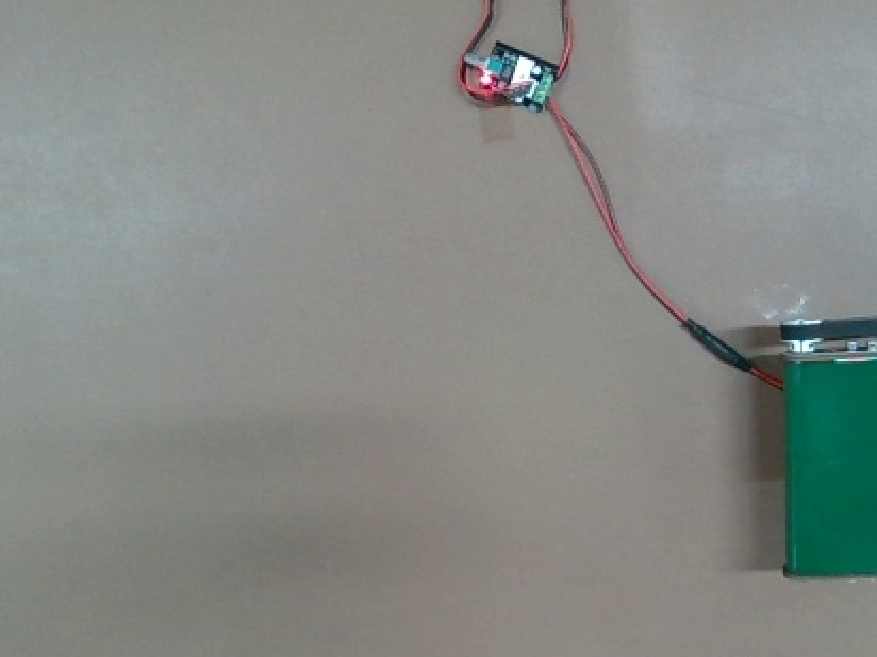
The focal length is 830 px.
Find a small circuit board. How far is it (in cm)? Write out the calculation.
Position in the image: (516, 75)
Edges: (485, 63), (550, 90)
Size in the image = sqrt((550 - 485)^2 + (90 - 63)^2) = 70 px
Real size: about 5.0 cm
Distance = focal length * real size / size in the image = 830 * 5.0 / 70 = 59.3 cm
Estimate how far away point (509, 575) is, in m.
0.647
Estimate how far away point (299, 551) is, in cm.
65.0
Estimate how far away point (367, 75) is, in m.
0.597
